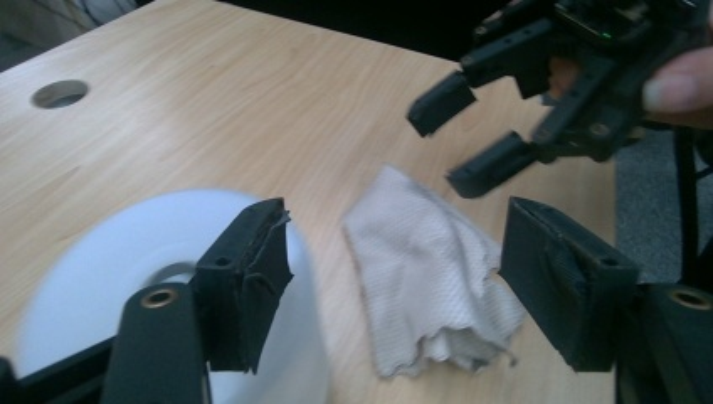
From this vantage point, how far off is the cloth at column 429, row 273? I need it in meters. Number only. 0.221
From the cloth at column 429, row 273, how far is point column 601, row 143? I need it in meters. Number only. 0.112
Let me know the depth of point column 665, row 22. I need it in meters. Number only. 0.155
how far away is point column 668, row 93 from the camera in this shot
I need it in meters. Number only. 0.150
